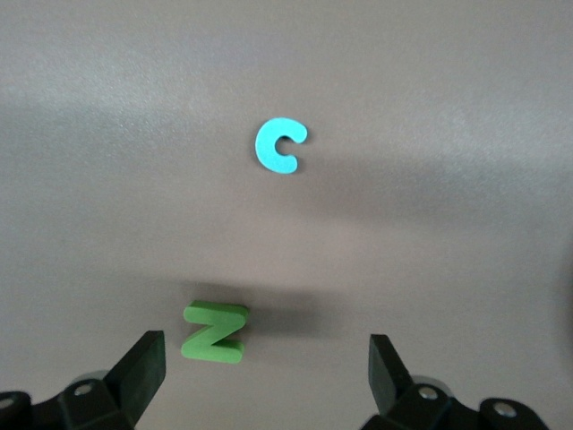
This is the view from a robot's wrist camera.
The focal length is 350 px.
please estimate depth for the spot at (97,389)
about 10.4 centimetres
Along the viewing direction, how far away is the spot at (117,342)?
about 18.8 centimetres
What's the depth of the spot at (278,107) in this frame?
about 16.2 centimetres
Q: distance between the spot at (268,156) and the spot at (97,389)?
about 10.9 centimetres
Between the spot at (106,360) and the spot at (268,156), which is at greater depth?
the spot at (106,360)
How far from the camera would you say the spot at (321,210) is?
about 17.2 centimetres
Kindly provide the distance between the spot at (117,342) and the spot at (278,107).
about 15.1 centimetres
